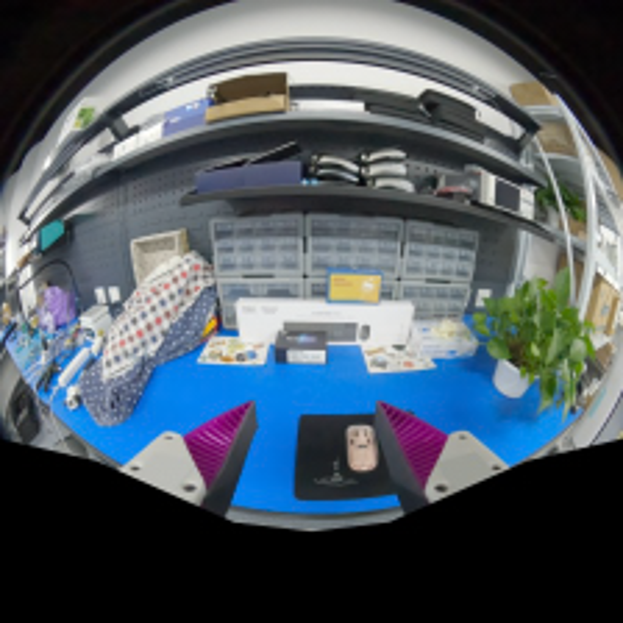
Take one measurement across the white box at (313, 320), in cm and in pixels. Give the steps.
Real span ≈ 53.7 cm
Edge pixels: (237, 319), (409, 323)
Apparent span = √((409 - 237)² + (323 - 319)²) = 172 px
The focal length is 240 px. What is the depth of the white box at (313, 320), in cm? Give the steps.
Distance = focal length · real span / apparent span = 240 · 53.7 / 172 = 74.9 cm
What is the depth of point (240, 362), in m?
0.67
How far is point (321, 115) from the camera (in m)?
0.48
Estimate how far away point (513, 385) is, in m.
0.46
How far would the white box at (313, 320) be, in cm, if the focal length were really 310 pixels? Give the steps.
Distance = focal length · real span / apparent span = 310 · 53.7 / 172 = 96.8 cm
